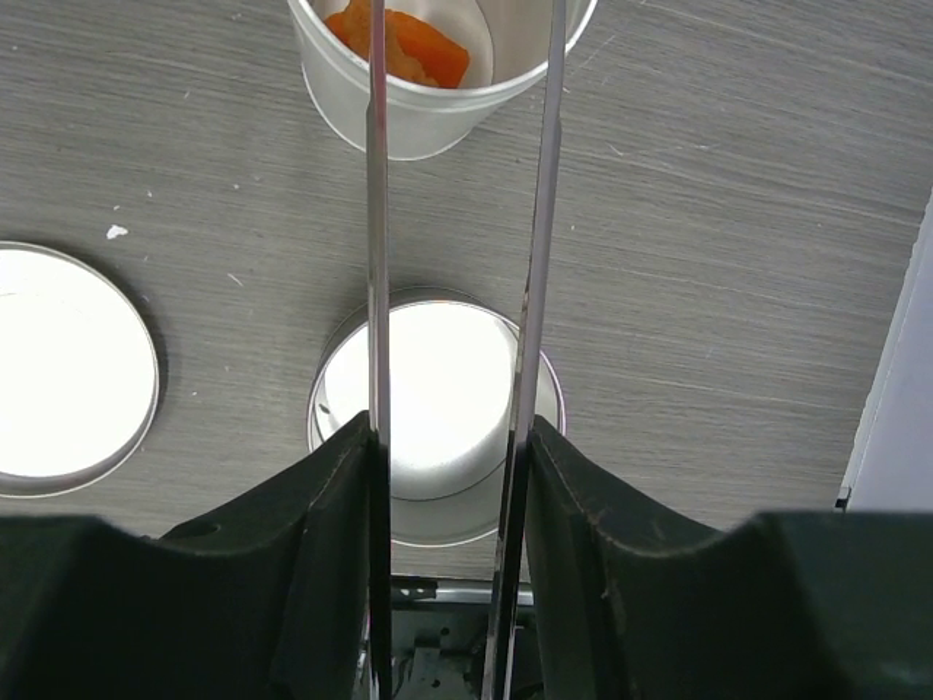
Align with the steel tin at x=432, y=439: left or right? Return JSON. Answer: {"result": "left"}
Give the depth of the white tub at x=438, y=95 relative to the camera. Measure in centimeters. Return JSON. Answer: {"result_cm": 18.1}
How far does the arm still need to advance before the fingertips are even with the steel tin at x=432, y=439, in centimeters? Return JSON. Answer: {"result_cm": 11.0}
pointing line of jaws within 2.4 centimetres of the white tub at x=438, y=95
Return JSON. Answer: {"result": false}
